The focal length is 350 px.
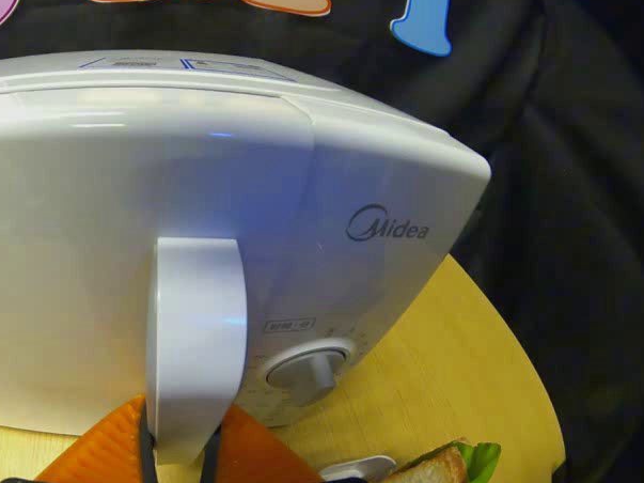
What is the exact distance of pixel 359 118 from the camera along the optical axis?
0.09 meters

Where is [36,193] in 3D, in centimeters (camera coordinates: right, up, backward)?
(-5.9, 1.3, -5.3)

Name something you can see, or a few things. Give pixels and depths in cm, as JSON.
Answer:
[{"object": "closed microwave", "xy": [9, 243], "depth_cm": 5.6}]

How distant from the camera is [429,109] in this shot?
585mm

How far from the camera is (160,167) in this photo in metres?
0.06

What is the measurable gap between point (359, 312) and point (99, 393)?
0.385 feet

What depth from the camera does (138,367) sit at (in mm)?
105

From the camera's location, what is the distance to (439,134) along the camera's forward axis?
11.1cm

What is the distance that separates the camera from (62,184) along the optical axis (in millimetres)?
55

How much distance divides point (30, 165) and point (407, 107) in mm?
622

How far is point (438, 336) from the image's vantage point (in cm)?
41.4

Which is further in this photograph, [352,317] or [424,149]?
[352,317]

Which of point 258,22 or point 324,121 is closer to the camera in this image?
point 324,121

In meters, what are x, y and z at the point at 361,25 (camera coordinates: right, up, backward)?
(0.110, 0.381, -0.448)

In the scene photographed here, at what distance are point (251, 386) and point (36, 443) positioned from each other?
170 mm

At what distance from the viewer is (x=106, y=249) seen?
0.227 ft

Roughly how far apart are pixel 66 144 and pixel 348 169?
6.3 cm

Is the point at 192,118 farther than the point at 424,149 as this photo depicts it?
No
